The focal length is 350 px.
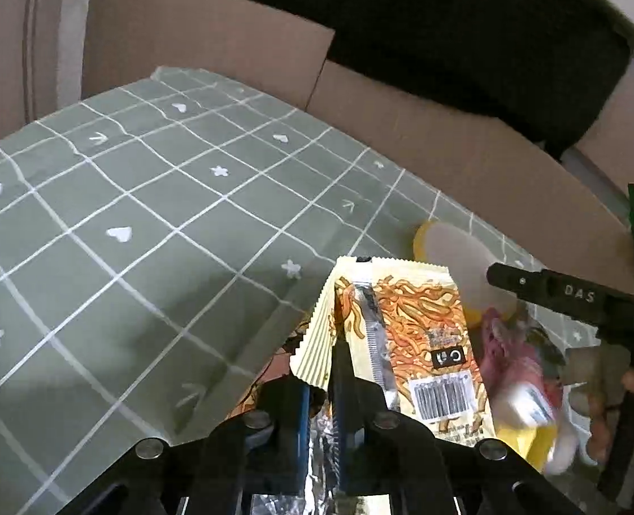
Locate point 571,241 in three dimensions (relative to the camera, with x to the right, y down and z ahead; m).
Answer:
(0.308, -0.020, 0.338)

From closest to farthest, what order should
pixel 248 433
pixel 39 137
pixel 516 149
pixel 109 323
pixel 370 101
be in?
pixel 248 433
pixel 109 323
pixel 39 137
pixel 516 149
pixel 370 101

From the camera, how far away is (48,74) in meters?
0.435

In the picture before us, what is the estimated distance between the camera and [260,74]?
1.289ft

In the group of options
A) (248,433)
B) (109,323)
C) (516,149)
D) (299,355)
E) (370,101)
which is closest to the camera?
(248,433)

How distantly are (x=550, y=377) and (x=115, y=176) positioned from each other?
1.073 ft

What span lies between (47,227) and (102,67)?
52.4 cm

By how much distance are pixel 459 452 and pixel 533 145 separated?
35.3cm

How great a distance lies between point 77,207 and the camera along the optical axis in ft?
0.576

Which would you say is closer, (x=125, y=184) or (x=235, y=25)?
(x=125, y=184)

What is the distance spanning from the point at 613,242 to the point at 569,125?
0.163 meters

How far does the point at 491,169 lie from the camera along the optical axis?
34.3 centimetres

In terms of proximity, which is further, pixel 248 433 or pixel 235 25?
pixel 235 25

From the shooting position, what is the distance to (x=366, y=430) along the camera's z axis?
0.250ft

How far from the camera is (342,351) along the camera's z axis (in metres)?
0.111

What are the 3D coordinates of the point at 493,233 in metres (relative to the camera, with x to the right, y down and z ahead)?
(0.201, -0.028, 0.360)

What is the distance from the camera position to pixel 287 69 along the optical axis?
1.233ft

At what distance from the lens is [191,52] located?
0.406 metres

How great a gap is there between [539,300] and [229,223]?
20.7cm

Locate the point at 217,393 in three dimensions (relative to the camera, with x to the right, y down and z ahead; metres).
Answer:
(-0.044, 0.060, 0.141)

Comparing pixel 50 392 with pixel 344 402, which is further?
pixel 50 392

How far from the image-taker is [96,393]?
0.386 ft

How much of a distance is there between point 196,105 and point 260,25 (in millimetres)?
147
